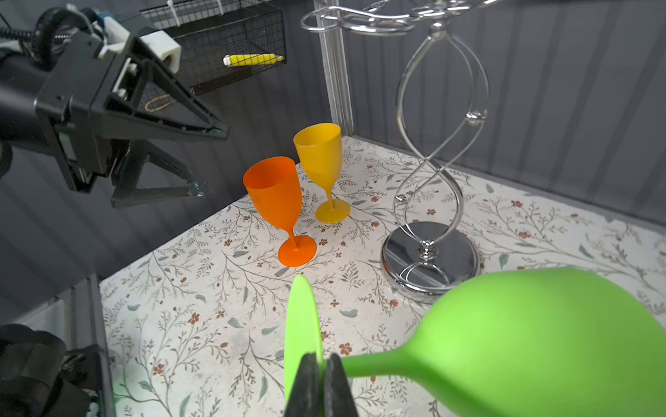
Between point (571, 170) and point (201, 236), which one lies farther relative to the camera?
point (201, 236)

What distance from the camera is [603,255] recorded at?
405 mm

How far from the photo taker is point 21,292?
49.6 cm

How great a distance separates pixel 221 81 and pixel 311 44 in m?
0.354

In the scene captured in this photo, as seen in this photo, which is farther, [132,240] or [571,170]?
[132,240]

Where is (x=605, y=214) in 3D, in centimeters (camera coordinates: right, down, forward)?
(43.7, 1.0, 45.9)

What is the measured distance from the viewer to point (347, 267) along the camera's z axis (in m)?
0.467

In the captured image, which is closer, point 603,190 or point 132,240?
point 603,190

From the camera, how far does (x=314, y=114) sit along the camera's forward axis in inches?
31.85

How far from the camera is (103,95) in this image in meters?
0.150

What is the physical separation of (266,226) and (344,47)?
1.658 feet

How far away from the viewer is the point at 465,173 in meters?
0.606

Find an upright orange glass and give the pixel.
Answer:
[276,195]

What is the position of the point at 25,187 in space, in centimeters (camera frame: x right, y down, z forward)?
(-53.7, -3.4, 45.4)

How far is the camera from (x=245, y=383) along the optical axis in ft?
1.145

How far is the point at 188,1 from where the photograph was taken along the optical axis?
19.63 inches

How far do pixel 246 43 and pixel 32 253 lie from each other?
22.55 inches

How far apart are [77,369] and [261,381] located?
292 mm
